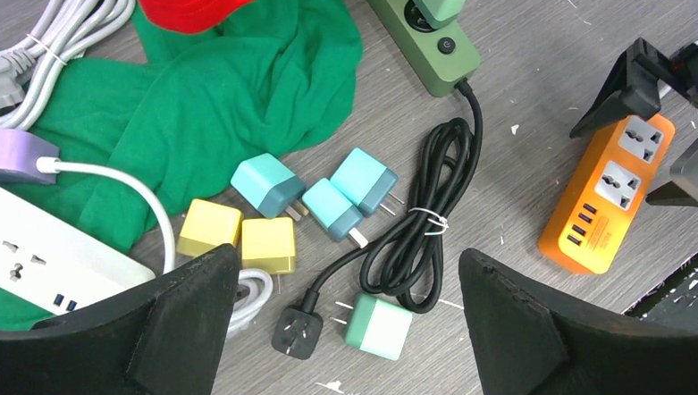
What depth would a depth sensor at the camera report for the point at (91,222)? Approx. 29.8 cm.
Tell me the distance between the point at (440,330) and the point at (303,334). Approx. 11.6 cm.
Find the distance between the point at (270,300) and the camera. Approx. 31.9 cm.
